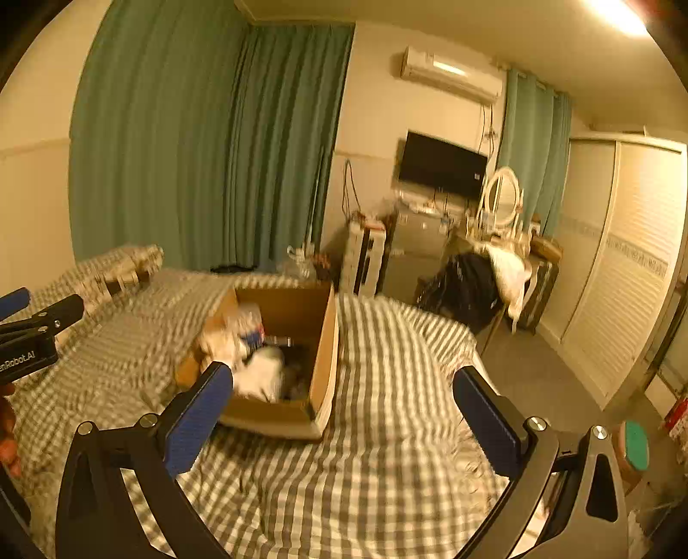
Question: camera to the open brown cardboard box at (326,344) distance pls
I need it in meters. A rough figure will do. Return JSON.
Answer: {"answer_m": 0.3}

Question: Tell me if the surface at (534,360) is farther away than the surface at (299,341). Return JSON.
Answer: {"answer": true}

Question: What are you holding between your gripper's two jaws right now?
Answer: Nothing, the jaws are open

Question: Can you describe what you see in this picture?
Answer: A bedroom with an open cardboard box of assorted items on a checked bed cover, green curtains, a wall-mounted screen and a white sliding-door wardrobe, seen past gripper jaws.

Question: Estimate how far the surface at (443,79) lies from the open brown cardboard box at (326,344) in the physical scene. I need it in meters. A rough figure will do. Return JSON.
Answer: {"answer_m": 2.3}

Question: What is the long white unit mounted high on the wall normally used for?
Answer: It is an air conditioner, used for cooling or heating the room.

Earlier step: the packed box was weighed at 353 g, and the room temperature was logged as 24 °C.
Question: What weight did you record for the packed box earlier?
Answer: The packed box was recorded at 353 g.

